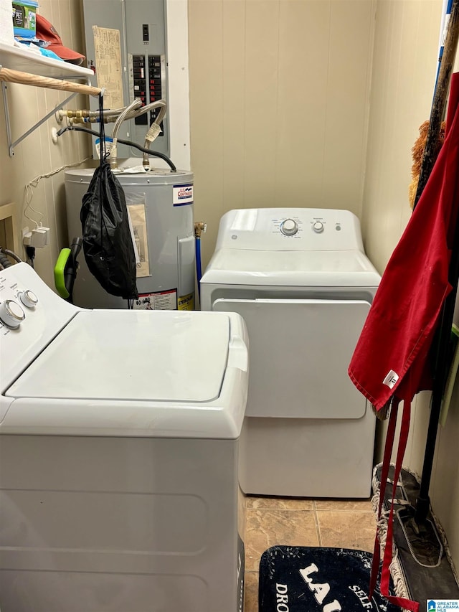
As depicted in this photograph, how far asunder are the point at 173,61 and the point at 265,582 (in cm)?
210

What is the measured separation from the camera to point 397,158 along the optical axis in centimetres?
204

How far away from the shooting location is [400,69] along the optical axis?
2.04m

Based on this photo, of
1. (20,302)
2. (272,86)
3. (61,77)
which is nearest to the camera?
(20,302)

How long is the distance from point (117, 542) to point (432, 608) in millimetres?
681

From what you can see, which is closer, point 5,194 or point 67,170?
point 5,194

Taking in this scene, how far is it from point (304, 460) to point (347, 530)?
0.29m

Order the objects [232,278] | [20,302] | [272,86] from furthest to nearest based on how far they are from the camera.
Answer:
[272,86]
[232,278]
[20,302]

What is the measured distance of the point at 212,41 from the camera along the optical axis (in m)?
2.50

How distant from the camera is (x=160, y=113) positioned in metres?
2.17

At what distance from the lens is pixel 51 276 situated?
2.08 m

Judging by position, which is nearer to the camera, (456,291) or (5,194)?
(456,291)

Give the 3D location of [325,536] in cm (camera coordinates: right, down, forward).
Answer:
(34, 82, 201)

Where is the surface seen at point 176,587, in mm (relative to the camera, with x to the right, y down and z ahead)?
(-111, 592, 1192)

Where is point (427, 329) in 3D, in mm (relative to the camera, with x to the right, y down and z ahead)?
(423, 51, 1211)

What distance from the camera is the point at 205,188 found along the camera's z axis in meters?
2.68

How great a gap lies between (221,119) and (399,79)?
0.84m

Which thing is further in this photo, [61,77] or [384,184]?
[384,184]

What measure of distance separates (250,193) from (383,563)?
5.90ft

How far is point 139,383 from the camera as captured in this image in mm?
1177

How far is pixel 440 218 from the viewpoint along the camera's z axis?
120 cm

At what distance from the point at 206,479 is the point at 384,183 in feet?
4.99

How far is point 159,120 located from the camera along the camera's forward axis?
2.13 meters
